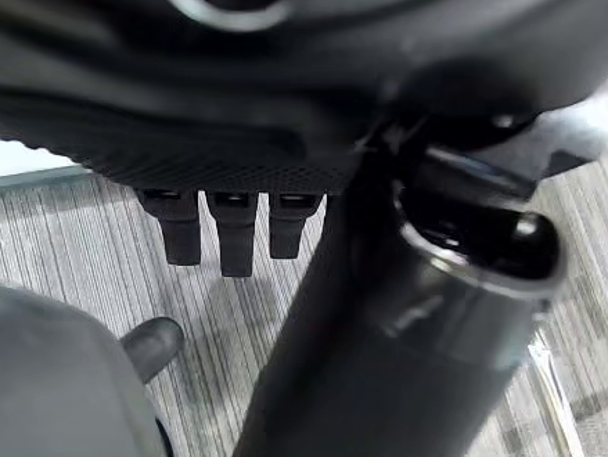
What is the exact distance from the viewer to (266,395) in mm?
85

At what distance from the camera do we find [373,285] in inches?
2.59

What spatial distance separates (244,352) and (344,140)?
57.7 cm

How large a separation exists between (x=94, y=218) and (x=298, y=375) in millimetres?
584

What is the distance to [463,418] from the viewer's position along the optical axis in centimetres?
6.9

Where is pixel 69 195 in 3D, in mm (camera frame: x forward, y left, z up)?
(576, 324, 44)

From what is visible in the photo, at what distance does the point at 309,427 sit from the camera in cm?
7.5

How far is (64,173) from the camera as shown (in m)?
0.548

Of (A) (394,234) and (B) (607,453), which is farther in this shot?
(B) (607,453)

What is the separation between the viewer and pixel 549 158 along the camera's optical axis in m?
0.063

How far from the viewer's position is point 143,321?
53.3 cm

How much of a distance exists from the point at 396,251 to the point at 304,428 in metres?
0.039

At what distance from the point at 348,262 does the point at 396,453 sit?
3.6cm

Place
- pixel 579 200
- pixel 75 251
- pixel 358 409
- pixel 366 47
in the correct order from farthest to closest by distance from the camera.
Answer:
1. pixel 579 200
2. pixel 75 251
3. pixel 358 409
4. pixel 366 47

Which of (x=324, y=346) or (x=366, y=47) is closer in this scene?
(x=366, y=47)

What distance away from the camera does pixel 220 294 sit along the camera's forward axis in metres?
0.606

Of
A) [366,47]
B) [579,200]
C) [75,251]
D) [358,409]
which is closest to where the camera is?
[366,47]

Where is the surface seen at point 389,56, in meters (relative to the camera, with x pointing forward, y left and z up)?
(0.052, -0.010, 0.020)

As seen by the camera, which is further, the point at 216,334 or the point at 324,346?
the point at 216,334

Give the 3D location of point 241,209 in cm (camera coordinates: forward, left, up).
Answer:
(12.1, 1.8, 0.5)

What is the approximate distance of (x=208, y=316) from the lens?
595 millimetres

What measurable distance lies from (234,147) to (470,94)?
0.108ft
